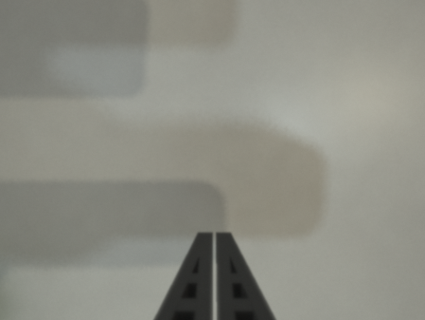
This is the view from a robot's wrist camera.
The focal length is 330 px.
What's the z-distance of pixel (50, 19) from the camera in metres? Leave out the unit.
0.099
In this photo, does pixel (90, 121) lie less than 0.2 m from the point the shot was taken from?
yes
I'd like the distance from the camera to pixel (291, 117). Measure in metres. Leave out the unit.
0.106
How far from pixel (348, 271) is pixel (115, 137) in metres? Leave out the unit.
0.094
